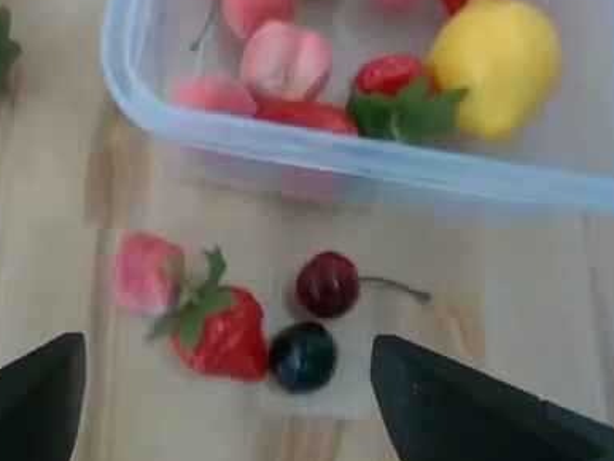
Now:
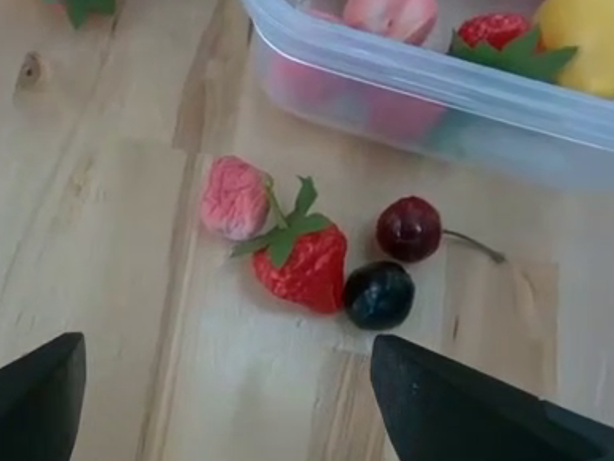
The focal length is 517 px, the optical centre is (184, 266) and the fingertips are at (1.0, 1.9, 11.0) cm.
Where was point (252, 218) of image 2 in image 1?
[164, 296]
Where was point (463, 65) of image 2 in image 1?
[352, 143]
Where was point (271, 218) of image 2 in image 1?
[184, 292]
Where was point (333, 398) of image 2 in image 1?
[272, 458]
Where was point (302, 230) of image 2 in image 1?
[210, 310]
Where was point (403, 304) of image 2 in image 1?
[326, 367]
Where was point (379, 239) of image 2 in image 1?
[299, 297]
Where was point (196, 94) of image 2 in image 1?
[103, 162]
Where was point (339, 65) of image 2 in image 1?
[233, 149]
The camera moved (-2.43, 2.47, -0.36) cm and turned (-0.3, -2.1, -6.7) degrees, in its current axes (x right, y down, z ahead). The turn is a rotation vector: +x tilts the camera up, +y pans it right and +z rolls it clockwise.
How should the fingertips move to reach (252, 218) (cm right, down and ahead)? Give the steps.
In image 1: (164, 296)
Lens distortion: small
Corrected for the turn = (164, 296) rotated by (0.3, 2.1, 6.7) degrees = (180, 292)
Parallax in y = 292 − 218 = 74 px
Pixels from centre = 292 − 266 = 26 px
Depth = (focal length × move down − pixels from centre × move ahead) ÷ parallax = (517 × 2.47 − 26 × (-0.36)) ÷ 74 = (1276.99 − (-9.36)) ÷ 74 = 1286.35 ÷ 74 = 17.4 cm
Right of the camera = (x − centre x) × depth ÷ focal length = (252 − 184) × 17.4 ÷ 517 = 2.3 cm
Down from the camera = (y − centre y) × depth ÷ focal length = (218 − 266) × 17.4 ÷ 517 = -1.6 cm
From the fingertips = (right, down, depth) − fingertips = (2.3, -1.6, 17.4) − (1.0, 1.9, 11.0) = (1.3, -3.5, 6.4) cm
Between the fingers? no
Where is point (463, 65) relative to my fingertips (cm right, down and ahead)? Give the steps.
In image 1: (352, 143)
Lens distortion: small
Corrected for the turn = (352, 143) rotated by (0.3, 2.1, 6.7) degrees = (387, 160)
Parallax in y = 160 − 65 = 95 px
Pixels from centre = 160 − 266 = -106 px
Depth = (focal length × move down − pixels from centre × move ahead) ÷ parallax = (517 × 2.47 − (-106) × (-0.36)) ÷ 95 = (1276.99 − 38.16) ÷ 95 = 1238.83 ÷ 95 = 13.0 cm
Right of the camera = (x − centre x) × depth ÷ focal length = (463 − 184) × 13.0 ÷ 517 = 7.0 cm
Down from the camera = (y − centre y) × depth ÷ focal length = (65 − 266) × 13.0 ÷ 517 = -5.1 cm
From the fingertips = (right, down, depth) − fingertips = (7.0, -5.1, 13.0) − (1.0, 1.9, 11.0) = (6.0, -7.0, 2.0) cm
Between the fingers? no
